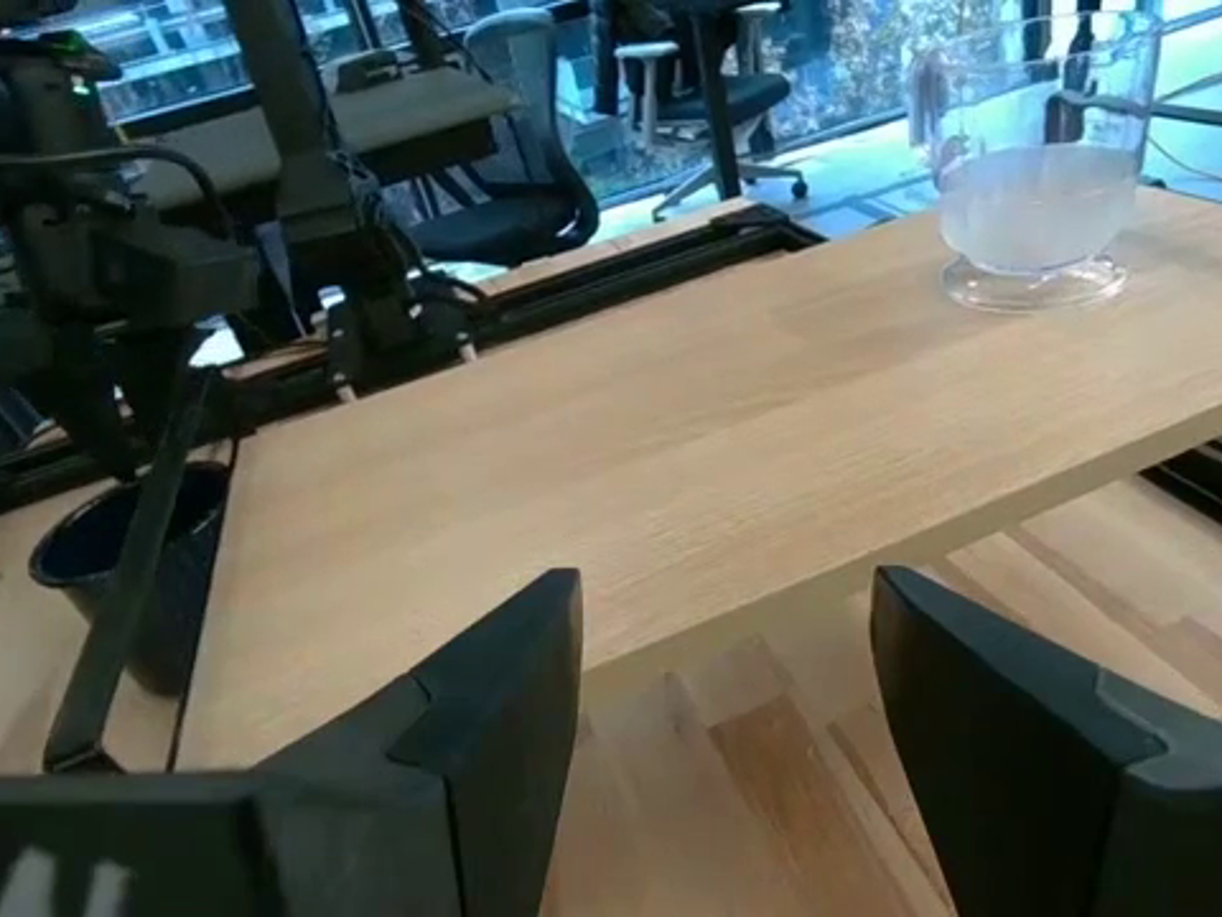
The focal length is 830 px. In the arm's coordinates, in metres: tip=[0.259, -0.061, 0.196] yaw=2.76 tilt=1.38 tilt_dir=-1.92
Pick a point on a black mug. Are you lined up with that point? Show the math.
Black mug: at (166, 653)
Where the gripper would land if lowered straight down: (797, 889)
Error right in the image ~ -0.161 m
Error up in the image ~ 0.082 m
Image right, in the arm's axes = (cos(yaw), sin(yaw)) = (cos(2.76), sin(2.76)) = (-0.928, 0.372)
Image up, in the arm's axes = (-sin(yaw), cos(yaw)) = (-0.372, -0.928)
Move = error right * image right + error up * image up = -0.161 * (-0.928, 0.372) + 0.082 * (-0.372, -0.928) = (0.119, -0.136) m
Target = tip + move = (0.259, -0.061) + (0.119, -0.136) = (0.378, -0.197) m
Distance to move = sqrt(0.119**2 + (-0.136)**2) = 0.181 m
Lined up (within 0.02 m)? 0.181 >= 0.02, so no
